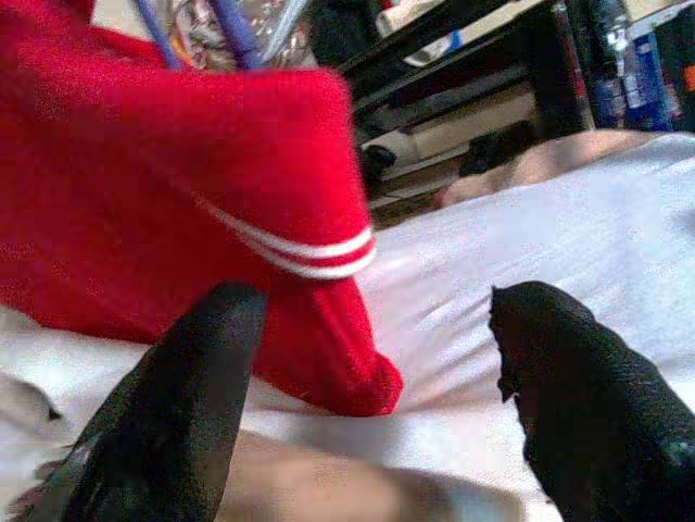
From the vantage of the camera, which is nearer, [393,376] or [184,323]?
[184,323]

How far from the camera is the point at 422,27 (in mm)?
381

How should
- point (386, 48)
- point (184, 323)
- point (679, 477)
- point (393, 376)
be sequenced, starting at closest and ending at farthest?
point (679, 477) < point (184, 323) < point (393, 376) < point (386, 48)

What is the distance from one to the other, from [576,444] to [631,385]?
14 millimetres

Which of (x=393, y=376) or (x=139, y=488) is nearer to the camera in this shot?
(x=139, y=488)

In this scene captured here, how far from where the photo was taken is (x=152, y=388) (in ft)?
0.212

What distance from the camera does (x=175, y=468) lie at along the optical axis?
6.0 centimetres

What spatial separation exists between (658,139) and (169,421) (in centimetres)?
36.1

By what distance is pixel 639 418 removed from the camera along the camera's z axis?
0.200ft

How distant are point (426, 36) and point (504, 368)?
0.361m

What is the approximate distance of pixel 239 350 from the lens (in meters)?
0.086

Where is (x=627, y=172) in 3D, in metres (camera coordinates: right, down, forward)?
(0.172, -0.052, 0.265)

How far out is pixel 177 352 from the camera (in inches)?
2.80

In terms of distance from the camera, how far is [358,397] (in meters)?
0.183

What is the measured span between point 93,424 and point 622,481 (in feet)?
0.241

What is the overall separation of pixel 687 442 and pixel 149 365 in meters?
0.075

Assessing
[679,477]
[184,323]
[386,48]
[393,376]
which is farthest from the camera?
[386,48]

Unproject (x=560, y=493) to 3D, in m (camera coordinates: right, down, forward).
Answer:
(0.036, 0.039, 0.072)

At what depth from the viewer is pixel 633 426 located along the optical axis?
0.061 m

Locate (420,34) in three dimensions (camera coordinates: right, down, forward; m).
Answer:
(0.067, -0.197, 0.385)

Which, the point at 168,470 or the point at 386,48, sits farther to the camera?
the point at 386,48

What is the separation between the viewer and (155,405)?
0.062 m
